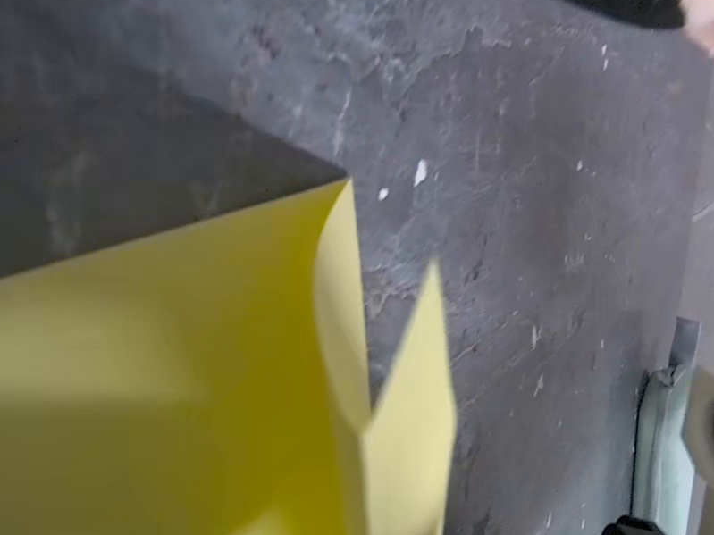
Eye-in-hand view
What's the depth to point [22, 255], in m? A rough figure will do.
0.07 metres
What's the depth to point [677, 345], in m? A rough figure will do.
0.50 metres
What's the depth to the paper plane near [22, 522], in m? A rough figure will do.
0.07 metres
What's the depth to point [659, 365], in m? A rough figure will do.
0.55 metres
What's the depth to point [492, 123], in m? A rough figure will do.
0.18 metres
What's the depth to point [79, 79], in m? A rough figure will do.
0.08 metres
